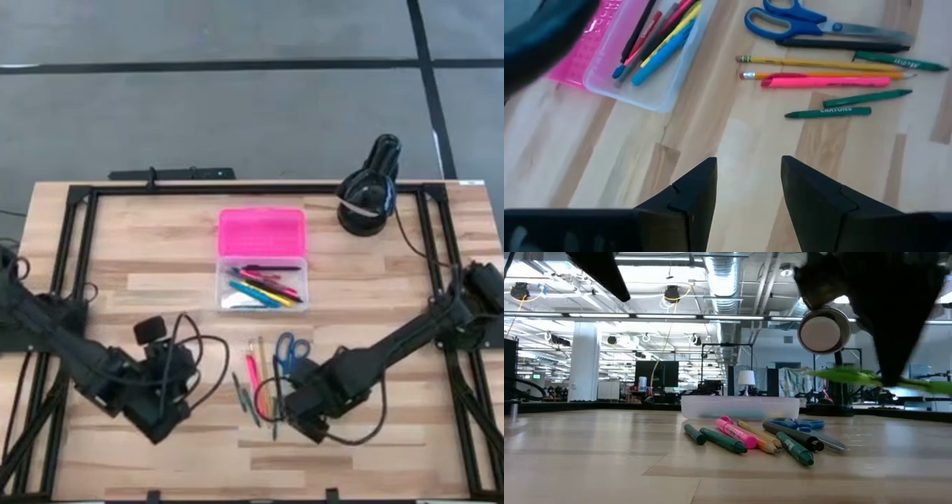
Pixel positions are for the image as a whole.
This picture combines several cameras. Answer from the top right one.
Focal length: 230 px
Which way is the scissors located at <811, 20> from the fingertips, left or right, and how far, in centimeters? 9.0 centimeters to the right
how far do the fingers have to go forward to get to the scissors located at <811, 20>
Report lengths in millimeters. 211 millimeters
